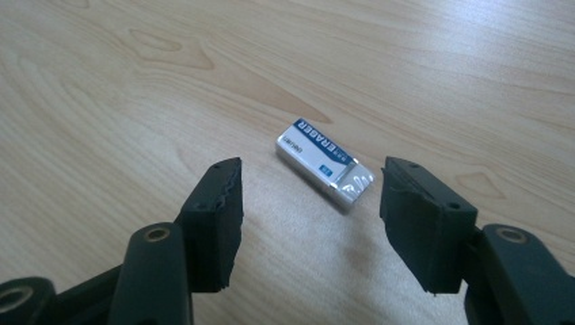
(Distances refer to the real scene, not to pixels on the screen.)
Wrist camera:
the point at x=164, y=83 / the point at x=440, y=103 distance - 14.5 cm
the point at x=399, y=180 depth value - 8.2 cm
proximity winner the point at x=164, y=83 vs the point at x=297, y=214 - The point at x=297, y=214
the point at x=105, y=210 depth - 12.9 cm
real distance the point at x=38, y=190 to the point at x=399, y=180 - 15.3 cm
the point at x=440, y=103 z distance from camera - 15.1 cm
